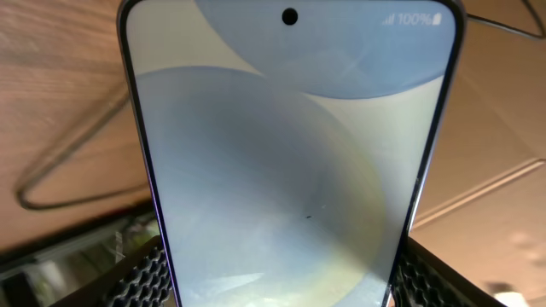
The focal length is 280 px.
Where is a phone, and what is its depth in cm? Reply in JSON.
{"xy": [288, 89], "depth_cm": 6.4}
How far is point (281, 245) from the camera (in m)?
0.085
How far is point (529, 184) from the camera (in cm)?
70.2
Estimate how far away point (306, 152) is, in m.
0.071
